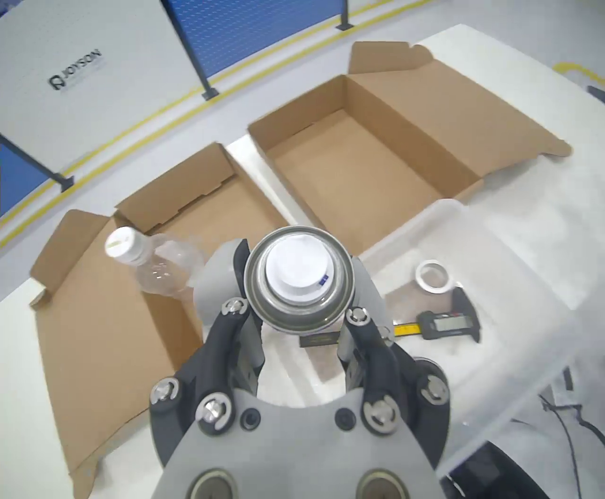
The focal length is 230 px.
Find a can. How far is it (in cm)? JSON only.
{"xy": [299, 276], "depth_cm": 9.3}
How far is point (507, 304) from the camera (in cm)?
27.7
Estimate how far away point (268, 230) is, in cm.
38.5
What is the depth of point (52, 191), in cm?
182.4
